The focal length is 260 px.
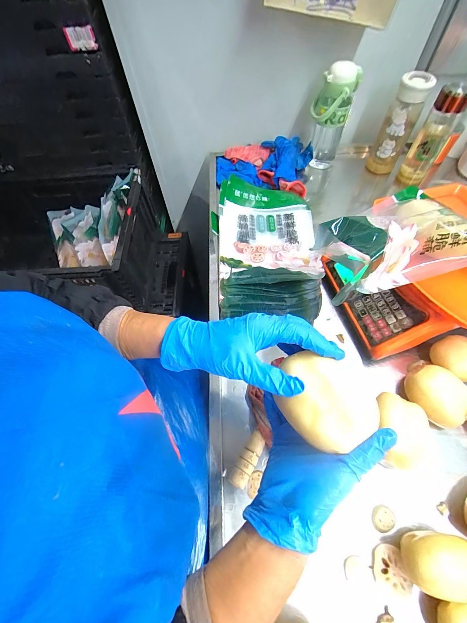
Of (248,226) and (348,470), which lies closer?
(348,470)

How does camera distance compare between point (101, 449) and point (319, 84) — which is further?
point (319, 84)

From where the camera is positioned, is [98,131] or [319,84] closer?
[319,84]

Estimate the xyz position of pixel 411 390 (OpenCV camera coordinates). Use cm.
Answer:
(27.7, 12.4, 40.6)

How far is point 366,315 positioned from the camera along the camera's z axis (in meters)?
0.467

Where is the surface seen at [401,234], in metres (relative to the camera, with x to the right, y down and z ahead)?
(0.198, -0.091, 0.310)

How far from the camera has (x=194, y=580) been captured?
224 millimetres

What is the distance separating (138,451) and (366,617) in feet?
1.179

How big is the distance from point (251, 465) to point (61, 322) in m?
0.310

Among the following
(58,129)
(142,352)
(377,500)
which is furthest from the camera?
(58,129)

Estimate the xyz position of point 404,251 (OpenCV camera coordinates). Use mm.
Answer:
(214, -75, 327)

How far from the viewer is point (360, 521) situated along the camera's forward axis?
1.163 feet

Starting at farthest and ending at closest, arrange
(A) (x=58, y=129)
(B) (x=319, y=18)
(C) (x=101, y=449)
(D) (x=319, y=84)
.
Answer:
(A) (x=58, y=129) → (D) (x=319, y=84) → (B) (x=319, y=18) → (C) (x=101, y=449)

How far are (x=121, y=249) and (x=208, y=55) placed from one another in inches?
21.90

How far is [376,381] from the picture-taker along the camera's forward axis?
1.499ft

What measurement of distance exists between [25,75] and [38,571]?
94.8cm

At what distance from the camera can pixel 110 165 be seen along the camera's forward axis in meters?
0.809

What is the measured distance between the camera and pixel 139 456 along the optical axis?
190mm

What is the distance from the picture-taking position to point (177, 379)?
40.7 cm

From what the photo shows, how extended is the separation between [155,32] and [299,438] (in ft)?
3.039

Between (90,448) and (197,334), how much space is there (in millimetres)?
128

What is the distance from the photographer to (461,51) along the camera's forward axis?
0.546 metres

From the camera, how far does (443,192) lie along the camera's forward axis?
0.495 meters
